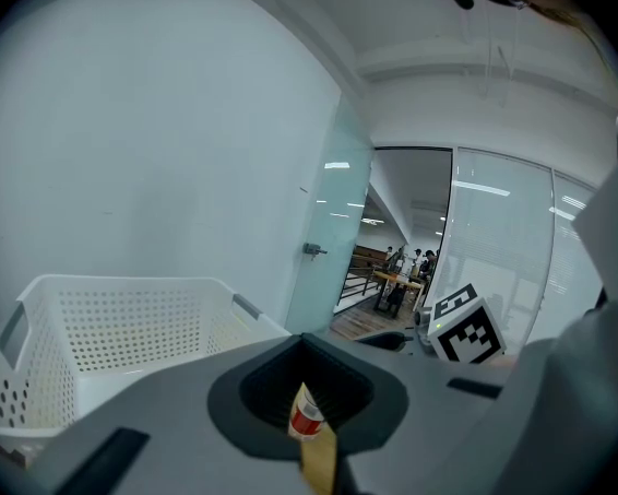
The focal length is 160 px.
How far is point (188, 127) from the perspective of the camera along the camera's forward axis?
1.699 ft

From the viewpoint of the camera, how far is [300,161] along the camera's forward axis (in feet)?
3.496

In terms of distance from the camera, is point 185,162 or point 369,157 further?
point 369,157

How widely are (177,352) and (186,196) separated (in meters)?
0.621

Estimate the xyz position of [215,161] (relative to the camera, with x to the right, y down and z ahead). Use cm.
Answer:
(-43.2, -41.0, 66.1)

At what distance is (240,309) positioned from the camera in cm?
27.9

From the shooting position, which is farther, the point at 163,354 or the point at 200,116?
the point at 200,116

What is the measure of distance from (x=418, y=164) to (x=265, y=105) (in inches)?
98.55

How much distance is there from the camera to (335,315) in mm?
2410

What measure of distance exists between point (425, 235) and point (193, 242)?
4.861m

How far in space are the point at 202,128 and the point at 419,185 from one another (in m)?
3.472

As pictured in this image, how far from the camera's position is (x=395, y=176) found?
283.7 centimetres

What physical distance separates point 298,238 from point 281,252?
18.8 centimetres

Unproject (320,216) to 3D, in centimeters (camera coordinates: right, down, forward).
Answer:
(8.9, -23.8, 126.9)

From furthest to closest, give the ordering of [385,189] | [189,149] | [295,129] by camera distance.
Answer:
[385,189] → [295,129] → [189,149]

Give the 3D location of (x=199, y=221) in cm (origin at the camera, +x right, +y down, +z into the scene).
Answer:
(-50.8, -12.6, 67.5)

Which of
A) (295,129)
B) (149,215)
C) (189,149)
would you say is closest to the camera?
(149,215)

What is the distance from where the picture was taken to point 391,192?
3.180m

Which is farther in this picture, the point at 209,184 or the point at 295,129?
the point at 295,129

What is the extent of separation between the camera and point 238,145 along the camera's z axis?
2.371 feet

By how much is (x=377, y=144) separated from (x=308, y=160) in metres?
1.157

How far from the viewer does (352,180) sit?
4.954 ft

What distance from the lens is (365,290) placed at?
3497 millimetres
